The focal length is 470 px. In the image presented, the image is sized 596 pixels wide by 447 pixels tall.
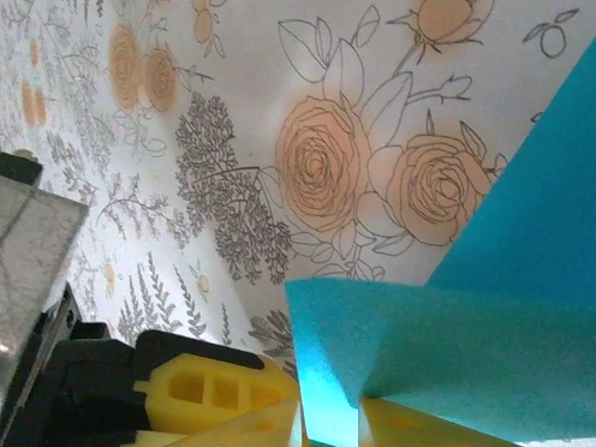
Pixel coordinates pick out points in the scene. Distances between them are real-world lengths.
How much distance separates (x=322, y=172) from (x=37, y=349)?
0.093m

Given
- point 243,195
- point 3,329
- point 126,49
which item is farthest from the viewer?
point 126,49

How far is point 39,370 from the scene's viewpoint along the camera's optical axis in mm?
127

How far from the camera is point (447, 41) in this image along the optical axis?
0.332ft

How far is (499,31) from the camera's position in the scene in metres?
0.092

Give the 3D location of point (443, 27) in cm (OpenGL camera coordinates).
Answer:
(3.2, 4.3, -10.1)

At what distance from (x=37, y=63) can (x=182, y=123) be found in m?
0.230

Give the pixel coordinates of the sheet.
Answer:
(537, 316)

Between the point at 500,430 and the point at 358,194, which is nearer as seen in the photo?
the point at 500,430

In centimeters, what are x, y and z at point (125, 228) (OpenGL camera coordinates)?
(-9.7, -0.3, -27.0)

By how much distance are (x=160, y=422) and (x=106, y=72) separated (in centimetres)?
19.9

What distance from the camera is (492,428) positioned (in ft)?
0.288

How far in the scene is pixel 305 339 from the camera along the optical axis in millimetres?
87

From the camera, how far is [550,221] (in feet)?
0.250

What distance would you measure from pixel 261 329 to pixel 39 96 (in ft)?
0.999

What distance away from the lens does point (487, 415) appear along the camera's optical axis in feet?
0.270

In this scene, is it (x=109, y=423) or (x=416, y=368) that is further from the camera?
(x=109, y=423)

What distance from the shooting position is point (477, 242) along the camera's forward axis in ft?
0.290
